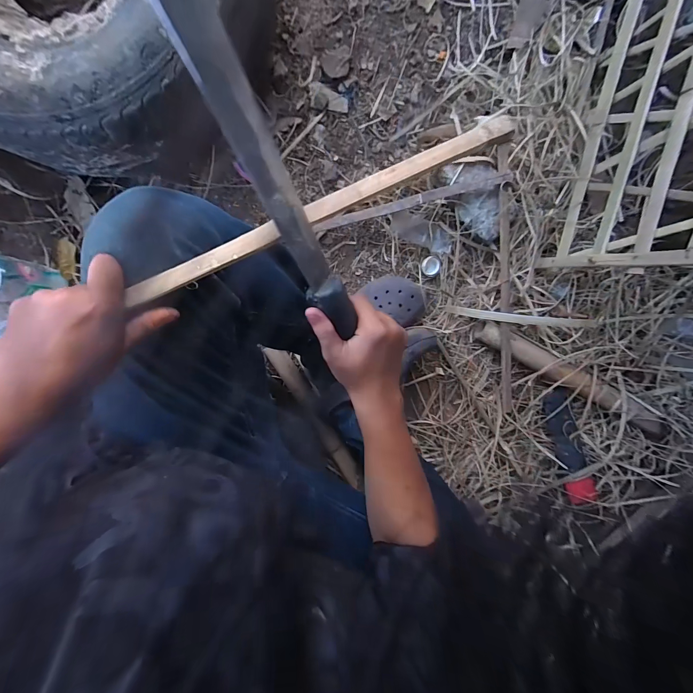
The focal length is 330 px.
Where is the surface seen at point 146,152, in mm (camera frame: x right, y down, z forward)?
(-302, -291, 497)

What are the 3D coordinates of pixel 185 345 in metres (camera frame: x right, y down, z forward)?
(-0.166, -0.001, 0.340)

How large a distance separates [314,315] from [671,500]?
35.29 inches

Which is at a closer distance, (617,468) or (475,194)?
(475,194)

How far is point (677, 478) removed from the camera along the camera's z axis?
2.378 ft

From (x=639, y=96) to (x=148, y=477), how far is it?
2.791 ft

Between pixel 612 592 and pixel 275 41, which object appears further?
pixel 612 592

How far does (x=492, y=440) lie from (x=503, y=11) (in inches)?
32.54

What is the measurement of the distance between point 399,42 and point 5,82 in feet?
1.966

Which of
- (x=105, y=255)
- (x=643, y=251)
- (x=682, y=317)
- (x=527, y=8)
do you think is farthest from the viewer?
(x=682, y=317)

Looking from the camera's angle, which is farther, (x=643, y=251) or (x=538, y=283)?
(x=538, y=283)

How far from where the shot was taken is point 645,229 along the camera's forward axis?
494 millimetres

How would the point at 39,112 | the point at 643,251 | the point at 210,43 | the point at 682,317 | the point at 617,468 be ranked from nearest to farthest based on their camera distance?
the point at 210,43
the point at 39,112
the point at 643,251
the point at 682,317
the point at 617,468

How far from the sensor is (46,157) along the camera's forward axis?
1.570 ft

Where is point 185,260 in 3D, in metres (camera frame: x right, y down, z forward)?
(-0.138, -0.074, 0.283)

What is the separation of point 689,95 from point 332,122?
1.736 ft

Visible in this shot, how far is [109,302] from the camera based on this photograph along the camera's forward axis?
26.3 centimetres

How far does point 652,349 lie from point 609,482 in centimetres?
30.2

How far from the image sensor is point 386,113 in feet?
2.023

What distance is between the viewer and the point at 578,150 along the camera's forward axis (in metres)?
0.625

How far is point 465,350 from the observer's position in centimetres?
71.2

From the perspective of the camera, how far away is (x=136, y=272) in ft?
0.900

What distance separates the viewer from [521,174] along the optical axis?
60.8cm
